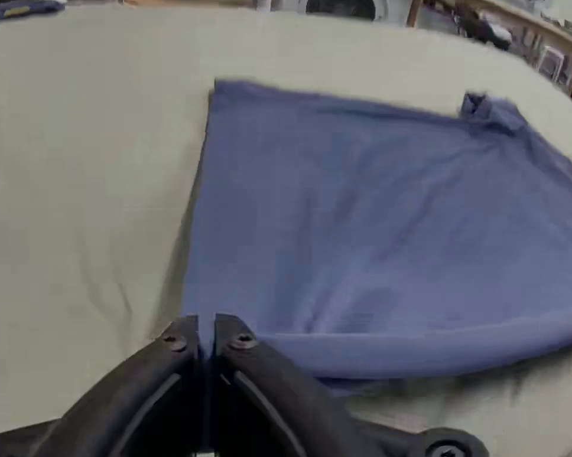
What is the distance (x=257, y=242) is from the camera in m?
0.29

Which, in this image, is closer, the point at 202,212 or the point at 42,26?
the point at 202,212

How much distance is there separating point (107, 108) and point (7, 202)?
19.3 centimetres

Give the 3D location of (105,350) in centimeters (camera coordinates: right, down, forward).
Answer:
(-11.9, 9.1, 20.4)

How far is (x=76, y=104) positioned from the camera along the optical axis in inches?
14.44

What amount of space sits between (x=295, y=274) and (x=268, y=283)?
0.03 meters

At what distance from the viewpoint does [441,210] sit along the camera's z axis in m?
0.37

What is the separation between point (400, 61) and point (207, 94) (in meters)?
0.51

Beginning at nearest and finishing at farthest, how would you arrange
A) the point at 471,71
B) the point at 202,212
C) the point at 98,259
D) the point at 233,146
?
the point at 98,259
the point at 202,212
the point at 233,146
the point at 471,71

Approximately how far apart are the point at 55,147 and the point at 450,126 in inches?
22.72

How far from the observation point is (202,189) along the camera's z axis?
315 millimetres

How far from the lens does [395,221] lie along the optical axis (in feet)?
1.12

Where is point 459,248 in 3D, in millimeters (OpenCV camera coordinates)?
(184, 26, 334)

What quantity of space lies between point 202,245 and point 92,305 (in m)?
0.10

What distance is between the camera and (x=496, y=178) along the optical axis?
1.444ft

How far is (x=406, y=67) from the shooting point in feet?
2.23

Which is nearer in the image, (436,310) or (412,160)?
(436,310)

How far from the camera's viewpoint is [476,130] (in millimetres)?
511

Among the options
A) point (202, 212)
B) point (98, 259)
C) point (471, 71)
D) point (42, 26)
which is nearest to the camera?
point (98, 259)

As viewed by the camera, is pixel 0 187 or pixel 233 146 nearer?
pixel 0 187

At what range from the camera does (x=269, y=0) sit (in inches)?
56.09

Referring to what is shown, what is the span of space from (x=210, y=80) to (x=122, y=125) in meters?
0.18

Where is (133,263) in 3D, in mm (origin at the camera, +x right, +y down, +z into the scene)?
(-120, 31, 251)
